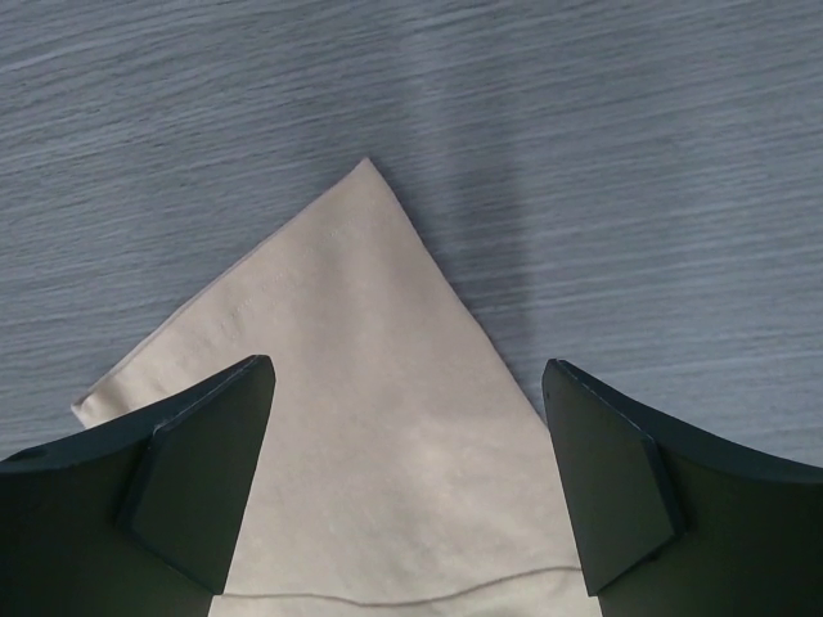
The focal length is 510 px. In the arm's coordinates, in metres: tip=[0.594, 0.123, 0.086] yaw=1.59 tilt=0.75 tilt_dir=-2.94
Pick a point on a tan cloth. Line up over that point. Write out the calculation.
Tan cloth: at (406, 498)
Spot straight below the gripper: (429, 334)
Error right in the image ≈ -0.009 m
Error up in the image ≈ -0.073 m
Image right, in the arm's axes = (cos(yaw), sin(yaw)) = (cos(1.59), sin(1.59)) = (-0.019, 1.000)
Image up, in the arm's axes = (-sin(yaw), cos(yaw)) = (-1.000, -0.019)
Move = error right · image right + error up · image up = -0.009 · (-0.019, 1.000) + (-0.073) · (-1.000, -0.019) = (0.073, -0.008) m
Target = tip + move = (0.594, 0.123) + (0.073, -0.008) = (0.667, 0.115) m
Length of the move = √(0.073² + (-0.008)²) = 0.073 m
Lined up before moving (within 0.02 m)? 0.073 ≥ 0.02, so no
